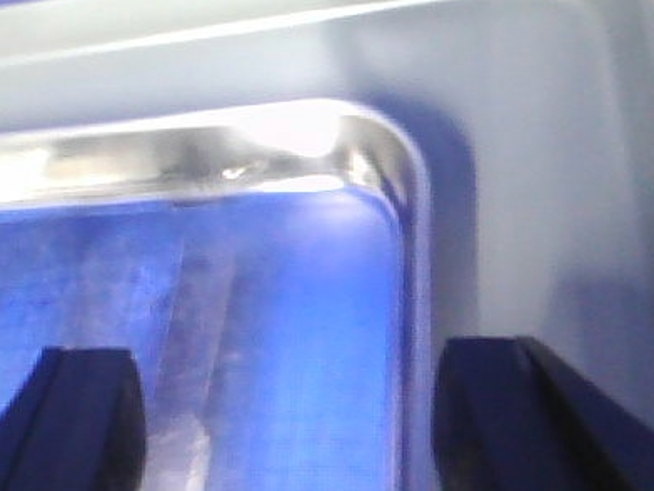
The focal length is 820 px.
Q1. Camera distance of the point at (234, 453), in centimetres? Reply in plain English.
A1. From the viewpoint of this photo, the point at (234, 453) is 22 centimetres away.

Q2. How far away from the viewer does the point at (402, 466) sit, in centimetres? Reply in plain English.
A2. The camera is separated from the point at (402, 466) by 20 centimetres.

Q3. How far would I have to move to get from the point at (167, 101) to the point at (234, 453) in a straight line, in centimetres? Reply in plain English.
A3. The real-world distance between the point at (167, 101) and the point at (234, 453) is approximately 10 centimetres.

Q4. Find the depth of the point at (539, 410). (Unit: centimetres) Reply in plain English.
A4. In this image, the depth of the point at (539, 410) is roughly 10 centimetres.

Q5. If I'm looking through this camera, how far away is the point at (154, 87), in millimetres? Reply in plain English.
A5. The z-distance from the camera to the point at (154, 87) is 241 millimetres.

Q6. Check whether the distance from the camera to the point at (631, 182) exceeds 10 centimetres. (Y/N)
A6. Y.

